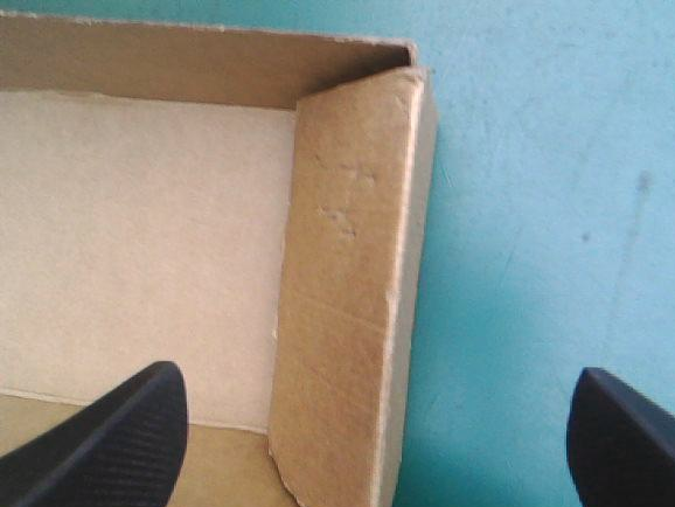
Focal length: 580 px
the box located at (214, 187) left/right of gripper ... left
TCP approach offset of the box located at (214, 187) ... 8in
